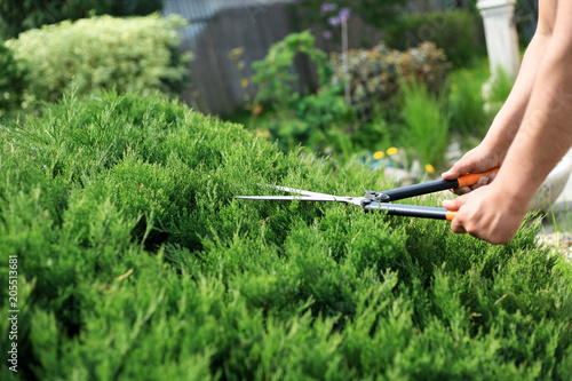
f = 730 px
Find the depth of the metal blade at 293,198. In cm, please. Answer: Maybe 138.1 centimetres.
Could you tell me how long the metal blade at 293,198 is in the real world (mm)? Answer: About 213 millimetres.
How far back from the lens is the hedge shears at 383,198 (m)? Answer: 1.413 metres from the camera.
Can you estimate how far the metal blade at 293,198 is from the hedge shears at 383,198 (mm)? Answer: Somewhere around 178 millimetres.
